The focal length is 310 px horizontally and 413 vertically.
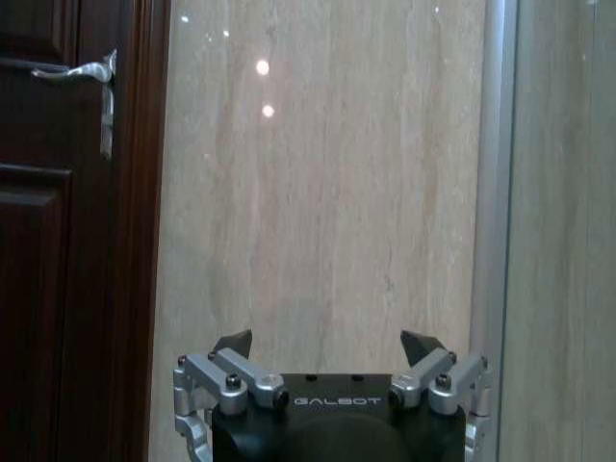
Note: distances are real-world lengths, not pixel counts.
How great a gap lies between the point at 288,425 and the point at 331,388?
0.03 m

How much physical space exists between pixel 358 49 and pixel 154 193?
350 mm

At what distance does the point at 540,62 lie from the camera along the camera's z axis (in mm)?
480

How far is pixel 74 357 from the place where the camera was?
0.55 m

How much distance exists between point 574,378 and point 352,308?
40.9 centimetres

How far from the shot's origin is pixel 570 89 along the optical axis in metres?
0.51

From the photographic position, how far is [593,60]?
527 millimetres

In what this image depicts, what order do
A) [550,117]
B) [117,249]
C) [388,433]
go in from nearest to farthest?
1. [388,433]
2. [117,249]
3. [550,117]

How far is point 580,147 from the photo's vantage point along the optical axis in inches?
20.96

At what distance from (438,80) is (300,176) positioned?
25.1cm

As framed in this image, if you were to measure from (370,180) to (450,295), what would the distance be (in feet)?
0.63

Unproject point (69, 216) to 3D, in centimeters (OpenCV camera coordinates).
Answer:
(-43.6, -2.6, 54.6)

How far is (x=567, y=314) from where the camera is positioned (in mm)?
518

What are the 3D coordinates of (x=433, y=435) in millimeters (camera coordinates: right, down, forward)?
(44, 55, 113)

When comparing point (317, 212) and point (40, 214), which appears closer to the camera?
point (317, 212)

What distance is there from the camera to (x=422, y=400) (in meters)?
0.13

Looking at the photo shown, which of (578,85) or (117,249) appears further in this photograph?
(578,85)

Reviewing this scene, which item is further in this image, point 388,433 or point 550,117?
point 550,117

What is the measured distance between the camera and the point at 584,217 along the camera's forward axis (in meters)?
0.53

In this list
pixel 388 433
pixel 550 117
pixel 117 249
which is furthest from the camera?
pixel 550 117

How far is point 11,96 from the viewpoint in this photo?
538mm

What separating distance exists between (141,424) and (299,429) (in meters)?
0.44

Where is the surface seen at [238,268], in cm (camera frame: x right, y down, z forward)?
(-11.6, 3.7, 47.5)
